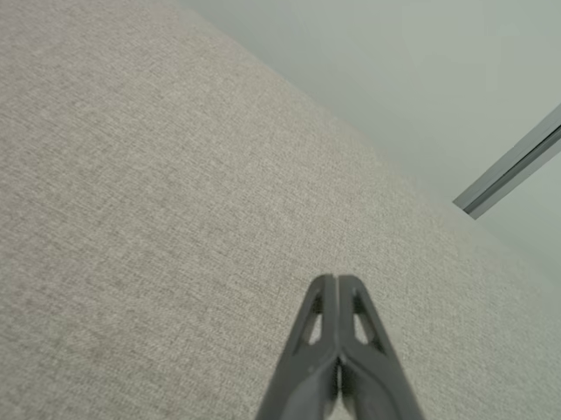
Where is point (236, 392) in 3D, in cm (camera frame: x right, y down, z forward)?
(-1.6, 6.9, 16.4)

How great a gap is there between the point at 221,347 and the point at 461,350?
153 millimetres

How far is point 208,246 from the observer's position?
8.02 inches

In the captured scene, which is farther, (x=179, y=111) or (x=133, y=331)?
(x=179, y=111)

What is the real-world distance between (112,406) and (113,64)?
0.20 meters

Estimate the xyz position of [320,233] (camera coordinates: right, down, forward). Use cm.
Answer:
(2.3, 1.4, 25.2)

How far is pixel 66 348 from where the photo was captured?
0.487 feet

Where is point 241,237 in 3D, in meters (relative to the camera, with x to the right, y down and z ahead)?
(-0.019, 0.014, 0.218)

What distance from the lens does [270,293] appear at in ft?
0.66

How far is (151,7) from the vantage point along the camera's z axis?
0.35 meters

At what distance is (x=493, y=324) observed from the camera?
0.929 feet

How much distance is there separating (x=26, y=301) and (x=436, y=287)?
0.23 m

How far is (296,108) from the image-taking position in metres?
0.36

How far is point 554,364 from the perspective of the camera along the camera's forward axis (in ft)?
0.96

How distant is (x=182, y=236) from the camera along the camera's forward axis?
0.657 feet

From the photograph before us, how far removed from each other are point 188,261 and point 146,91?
0.12m

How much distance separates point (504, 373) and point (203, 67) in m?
0.29

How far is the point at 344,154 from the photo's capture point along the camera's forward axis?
346 millimetres

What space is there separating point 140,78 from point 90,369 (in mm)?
177

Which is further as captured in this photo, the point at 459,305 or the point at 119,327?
the point at 459,305

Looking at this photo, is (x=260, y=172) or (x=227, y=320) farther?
(x=260, y=172)
